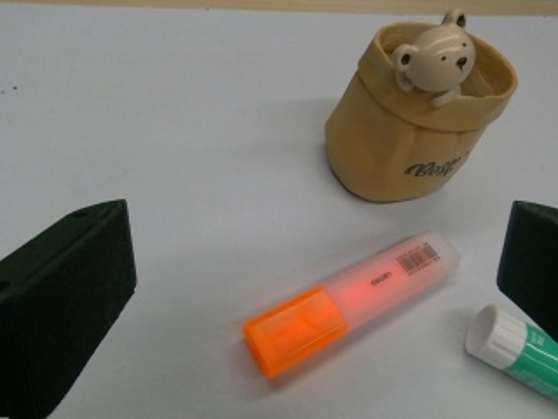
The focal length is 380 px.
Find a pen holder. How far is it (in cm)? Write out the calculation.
Pixel: (419, 123)
Edges: (350, 191), (469, 33)
Size in pixels = √((469 − 350)² + (191 − 33)²) = 198 px
Actual size ≈ 9.7 cm
Distance from the camera = focal length × actual size / size in pixels = 380 × 9.7 / 198 = 18.6 cm
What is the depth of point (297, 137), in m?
0.25
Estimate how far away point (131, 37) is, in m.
0.28
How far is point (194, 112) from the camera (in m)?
0.24
